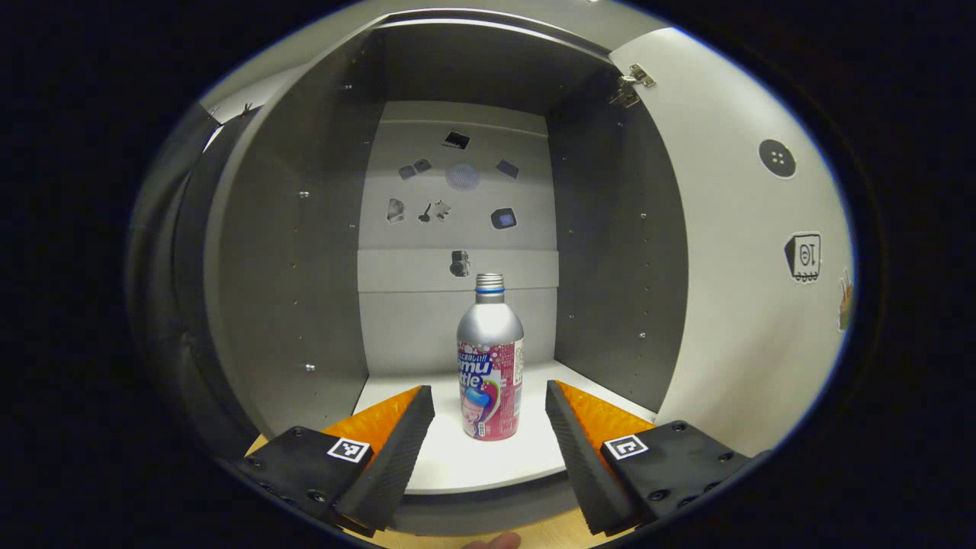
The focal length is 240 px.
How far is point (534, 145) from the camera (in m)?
0.452
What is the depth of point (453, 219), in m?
0.422
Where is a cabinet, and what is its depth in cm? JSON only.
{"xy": [304, 229], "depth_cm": 18.1}
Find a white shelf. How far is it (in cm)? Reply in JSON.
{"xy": [488, 457], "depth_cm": 18.2}
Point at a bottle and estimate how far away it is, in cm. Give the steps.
Position in the image: (489, 366)
Opposite edges: (457, 357), (524, 357)
Size in pixels = 524 − 457 = 67 px
Real size ≈ 6.1 cm
Distance from the camera = focal length × real size ÷ size in pixels = 240 × 6.1 ÷ 67 = 21.9 cm
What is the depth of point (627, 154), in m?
0.251
